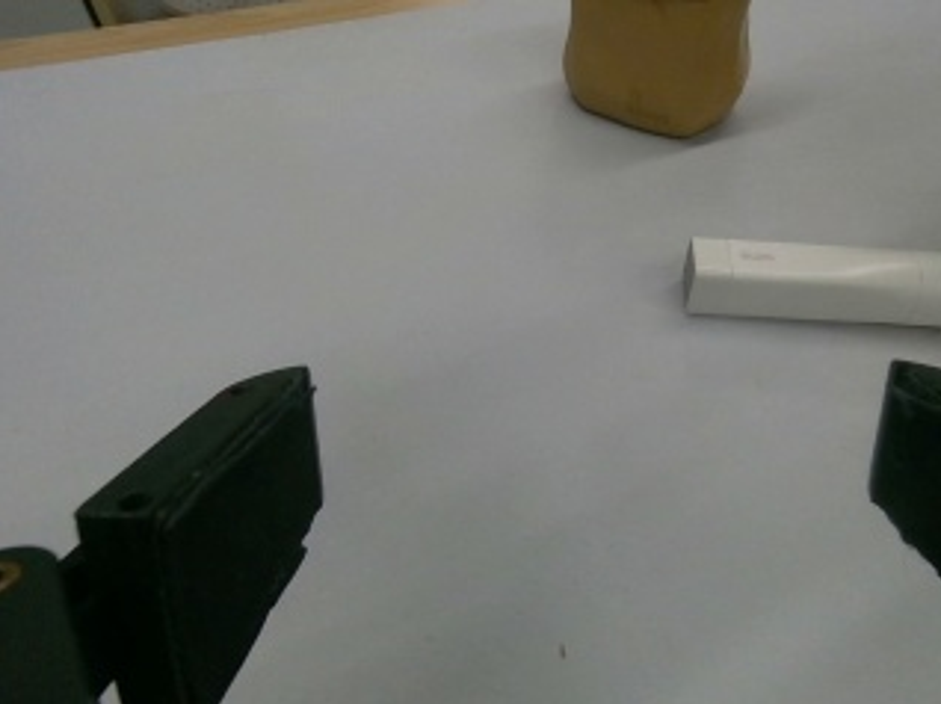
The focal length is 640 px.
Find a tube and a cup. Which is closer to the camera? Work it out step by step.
Tube: at (830, 279), depth ~ 20.2 cm
Cup: at (655, 57), depth ~ 26.4 cm
Compare the depths: 20.2 < 26.4
Closer to the camera: tube
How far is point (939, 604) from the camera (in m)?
0.154
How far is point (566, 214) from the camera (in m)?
0.251
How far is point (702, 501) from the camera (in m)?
0.171
